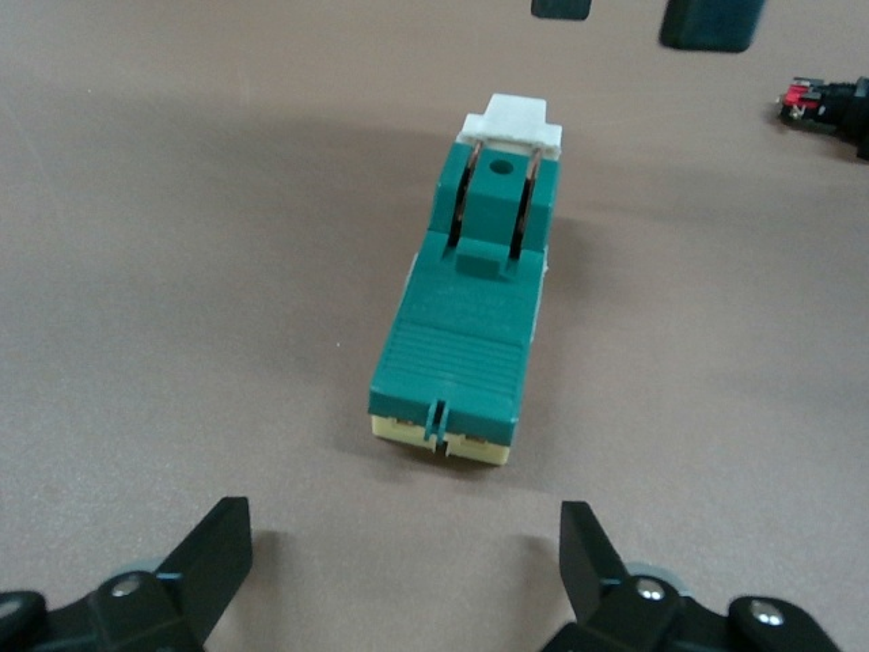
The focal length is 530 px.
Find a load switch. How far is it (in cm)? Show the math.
Pixel: (470, 326)
Endpoints: (412, 261), (540, 287)
Size in pixels = sqrt((540 - 412)^2 + (287 - 261)^2) = 131 px
True size ≈ 4.4 cm
Distance from the camera = focal length * true size / size in pixels = 530 * 4.4 / 131 = 17.8 cm
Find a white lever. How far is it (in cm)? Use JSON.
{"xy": [511, 127], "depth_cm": 20.0}
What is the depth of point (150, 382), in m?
0.180
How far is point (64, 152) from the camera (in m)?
0.256
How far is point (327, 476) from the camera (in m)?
0.163
